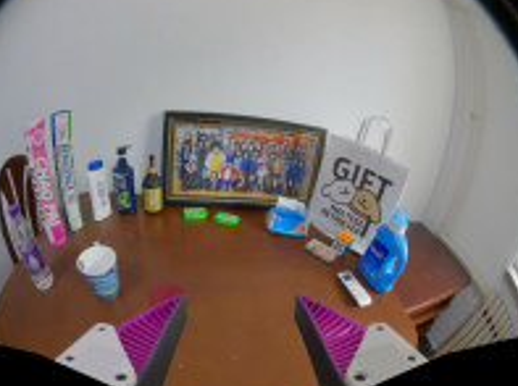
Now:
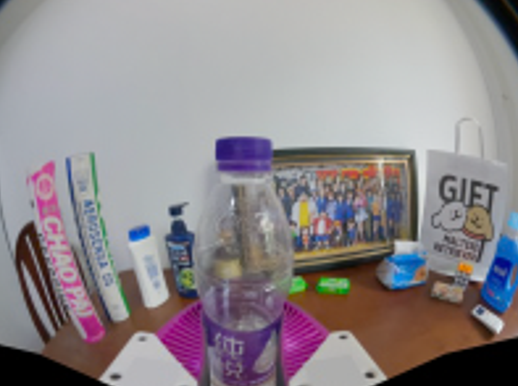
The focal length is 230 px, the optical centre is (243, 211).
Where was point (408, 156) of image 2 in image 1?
[320, 134]
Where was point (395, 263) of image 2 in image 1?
[277, 214]
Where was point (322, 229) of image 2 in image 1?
[227, 176]
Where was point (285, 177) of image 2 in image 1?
[205, 132]
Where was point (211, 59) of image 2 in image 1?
[168, 34]
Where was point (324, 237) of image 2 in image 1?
[229, 182]
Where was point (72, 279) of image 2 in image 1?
[49, 198]
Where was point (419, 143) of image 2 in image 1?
[339, 124]
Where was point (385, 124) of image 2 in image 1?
[305, 103]
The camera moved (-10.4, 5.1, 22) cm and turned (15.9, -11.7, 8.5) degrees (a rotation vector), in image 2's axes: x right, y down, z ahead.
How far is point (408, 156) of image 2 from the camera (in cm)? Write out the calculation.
Match in image 1: (320, 134)
Lens distortion: too large to triangulate
Depth by eye ≈ 58.0 cm
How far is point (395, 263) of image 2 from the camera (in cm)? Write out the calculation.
Match in image 1: (277, 214)
Lens distortion: too large to triangulate
Depth by eye ≈ 45.4 cm
